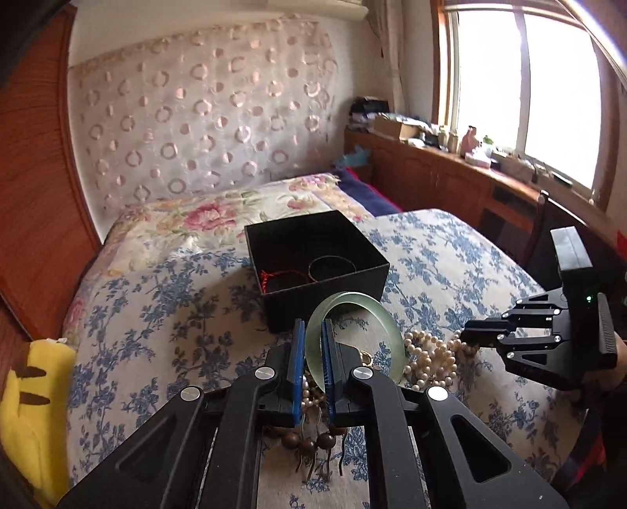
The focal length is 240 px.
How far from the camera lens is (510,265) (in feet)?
1.05

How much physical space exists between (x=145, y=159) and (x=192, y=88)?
0.69 metres

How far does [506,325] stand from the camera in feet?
0.60

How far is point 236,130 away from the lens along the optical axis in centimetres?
171.8

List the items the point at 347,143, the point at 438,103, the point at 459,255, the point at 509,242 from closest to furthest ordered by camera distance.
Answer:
1. the point at 459,255
2. the point at 509,242
3. the point at 438,103
4. the point at 347,143

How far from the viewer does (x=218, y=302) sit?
10.59 inches

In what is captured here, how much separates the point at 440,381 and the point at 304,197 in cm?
116.9

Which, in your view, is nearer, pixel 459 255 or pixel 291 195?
pixel 459 255

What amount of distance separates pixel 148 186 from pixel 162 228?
1.03 meters

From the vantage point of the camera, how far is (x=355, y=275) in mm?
222

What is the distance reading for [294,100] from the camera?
172.4cm

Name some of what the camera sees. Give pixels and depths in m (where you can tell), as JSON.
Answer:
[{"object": "open black box", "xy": [325, 291]}, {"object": "wooden cabinet", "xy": [450, 184], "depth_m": 1.258}, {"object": "pale green jade bangle", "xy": [390, 331]}, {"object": "thin dark ring", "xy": [332, 267]}, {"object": "yellow plush toy", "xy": [27, 403]}, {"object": "flowered bedspread", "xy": [220, 216], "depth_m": 1.091}]

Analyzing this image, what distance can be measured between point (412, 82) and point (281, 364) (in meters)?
2.40

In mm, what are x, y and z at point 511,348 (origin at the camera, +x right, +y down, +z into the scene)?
(183, 76, 157)

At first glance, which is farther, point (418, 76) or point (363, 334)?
point (418, 76)

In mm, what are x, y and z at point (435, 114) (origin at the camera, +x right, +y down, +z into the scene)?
(1014, -1257, 1512)

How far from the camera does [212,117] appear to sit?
5.131 feet

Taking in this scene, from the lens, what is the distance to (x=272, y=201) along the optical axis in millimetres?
1204
